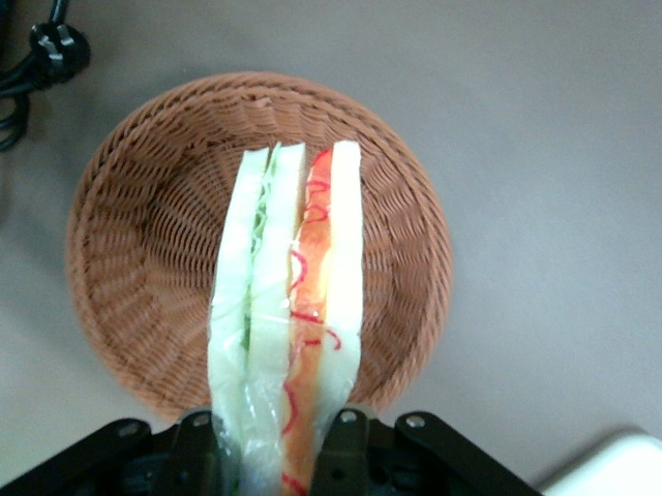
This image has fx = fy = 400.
Q1. What is the depth value of the basket near (134, 258)? (Unit: centimetres) A rough figure will do. Leave out the unit.
A1. 34

Q2. Please tell me the depth of the sandwich near (295, 310) as seen from the camera. (Unit: centimetres) A rough figure will do. Leave out the unit.
A2. 11

Q3. Is the spot at (200, 282) less than 20 cm out from the lens? Yes or no?
A3. No.

Q4. How far is the spot at (166, 176) from where the picture was taken? (Unit: centimetres) A rough figure will do. Leave out the unit.
A4. 33

